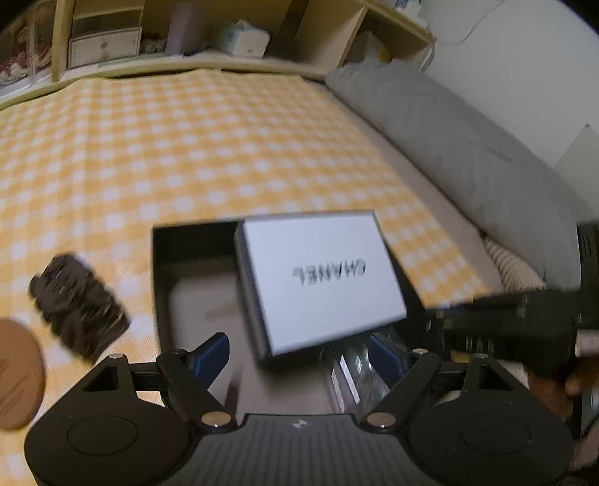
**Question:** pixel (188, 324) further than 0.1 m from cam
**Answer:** Yes.

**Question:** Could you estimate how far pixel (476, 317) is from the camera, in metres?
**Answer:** About 0.150 m.

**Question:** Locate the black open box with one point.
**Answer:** (165, 269)

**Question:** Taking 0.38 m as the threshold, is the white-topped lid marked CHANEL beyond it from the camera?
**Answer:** No.

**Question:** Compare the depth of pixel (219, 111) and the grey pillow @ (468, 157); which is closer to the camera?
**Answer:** Pixel (219, 111).

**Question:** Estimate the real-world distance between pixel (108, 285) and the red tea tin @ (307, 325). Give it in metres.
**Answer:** Not found.

